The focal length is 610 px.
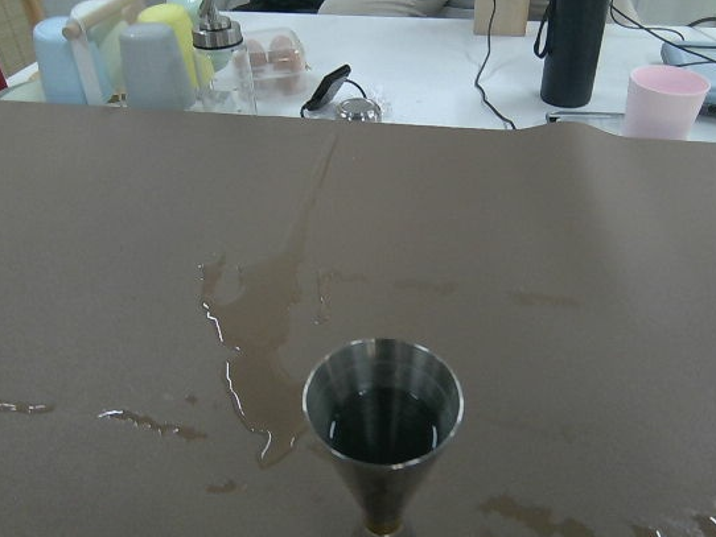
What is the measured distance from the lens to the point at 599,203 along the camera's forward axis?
0.47 metres

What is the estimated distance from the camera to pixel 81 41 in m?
0.64

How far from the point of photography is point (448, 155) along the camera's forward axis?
1.756ft

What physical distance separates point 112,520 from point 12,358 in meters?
0.14

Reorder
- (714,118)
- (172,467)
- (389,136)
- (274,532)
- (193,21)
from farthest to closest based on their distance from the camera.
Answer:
(714,118)
(193,21)
(389,136)
(172,467)
(274,532)

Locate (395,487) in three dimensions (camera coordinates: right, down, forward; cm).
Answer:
(1.1, 6.3, 17.8)

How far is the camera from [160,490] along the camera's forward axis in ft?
0.95

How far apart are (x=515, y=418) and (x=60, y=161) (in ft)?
1.48

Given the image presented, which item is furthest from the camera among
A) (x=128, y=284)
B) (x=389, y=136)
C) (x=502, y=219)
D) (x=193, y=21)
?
(x=193, y=21)

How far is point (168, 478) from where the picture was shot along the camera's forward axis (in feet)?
0.97

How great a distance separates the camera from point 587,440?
0.992 ft

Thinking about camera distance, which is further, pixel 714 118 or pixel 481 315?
pixel 714 118

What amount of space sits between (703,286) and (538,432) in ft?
0.55

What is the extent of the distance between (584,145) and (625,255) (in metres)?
0.15

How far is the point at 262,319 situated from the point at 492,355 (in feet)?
0.46

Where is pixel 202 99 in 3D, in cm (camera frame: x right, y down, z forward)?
(-16.8, -18.4, 66.8)

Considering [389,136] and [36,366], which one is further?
[389,136]

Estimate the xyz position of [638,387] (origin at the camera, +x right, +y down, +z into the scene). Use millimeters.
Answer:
(150, 64, 326)

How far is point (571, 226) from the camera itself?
0.45 meters

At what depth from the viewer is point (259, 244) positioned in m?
0.44

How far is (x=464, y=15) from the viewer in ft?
4.45

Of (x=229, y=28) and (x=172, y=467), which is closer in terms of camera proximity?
(x=172, y=467)

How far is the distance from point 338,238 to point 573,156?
22.6 cm
